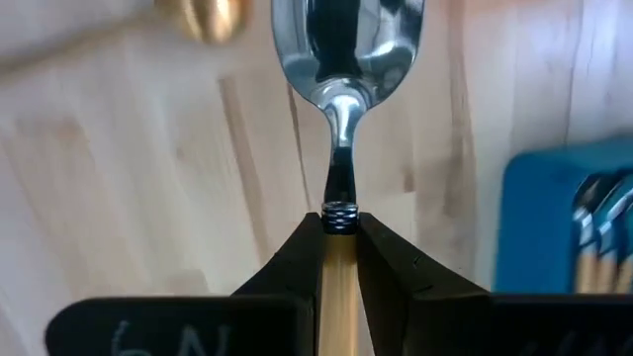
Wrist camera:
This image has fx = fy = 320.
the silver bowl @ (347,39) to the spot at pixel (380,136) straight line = 14.4 centimetres.
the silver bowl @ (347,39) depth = 10.6 centimetres.
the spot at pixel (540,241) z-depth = 24.2 centimetres.
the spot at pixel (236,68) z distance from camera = 21.0 centimetres.
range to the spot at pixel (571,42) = 25.2 centimetres.
